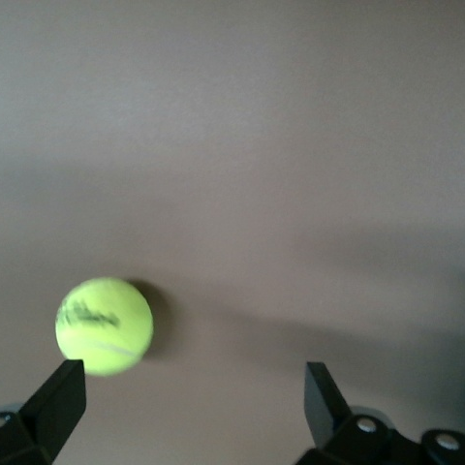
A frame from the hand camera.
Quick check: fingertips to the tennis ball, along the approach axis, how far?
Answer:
Close to 7.8 cm.
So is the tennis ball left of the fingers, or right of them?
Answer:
Left, as far as I can tell.
